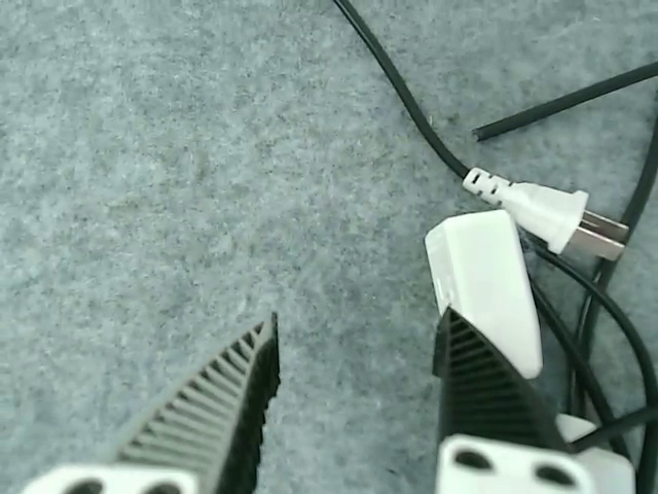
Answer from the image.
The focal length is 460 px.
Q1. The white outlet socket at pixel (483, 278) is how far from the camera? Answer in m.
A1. 0.137 m.

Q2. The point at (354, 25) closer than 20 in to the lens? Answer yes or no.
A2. Yes.

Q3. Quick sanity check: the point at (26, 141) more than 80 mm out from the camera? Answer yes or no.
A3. Yes.

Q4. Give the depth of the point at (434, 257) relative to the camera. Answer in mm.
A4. 155 mm.

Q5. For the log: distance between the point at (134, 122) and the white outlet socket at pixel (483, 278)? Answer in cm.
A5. 14.0 cm.

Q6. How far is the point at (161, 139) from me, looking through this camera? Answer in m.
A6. 0.177 m.

